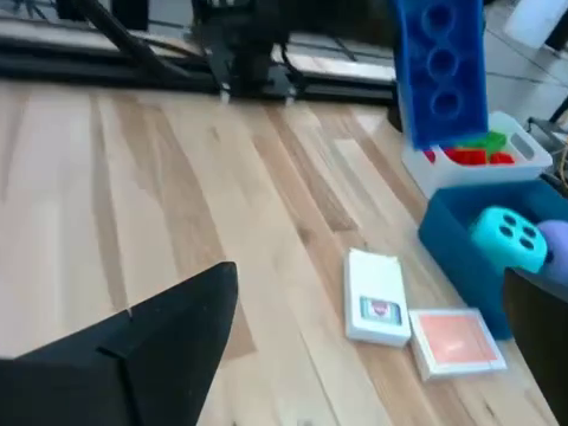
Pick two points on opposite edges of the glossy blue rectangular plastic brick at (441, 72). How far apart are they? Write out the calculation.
Physical span ≈ 3.5 cm
Opposite edges: (397, 75), (484, 71)
Span in the image = sqrt((484 - 397)^2 + (75 - 71)^2) = 87 px
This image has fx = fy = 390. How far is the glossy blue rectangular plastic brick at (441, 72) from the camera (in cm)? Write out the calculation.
Depth = focal length * physical span / span in the image = 390 * 3.5 / 87 = 15.7 cm
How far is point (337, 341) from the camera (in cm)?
35.7
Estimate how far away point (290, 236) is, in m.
0.431
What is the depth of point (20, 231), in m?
0.328
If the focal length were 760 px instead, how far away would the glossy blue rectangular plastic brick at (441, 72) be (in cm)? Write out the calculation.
Depth = focal length * physical span / span in the image = 760 * 3.5 / 87 = 30.6 cm
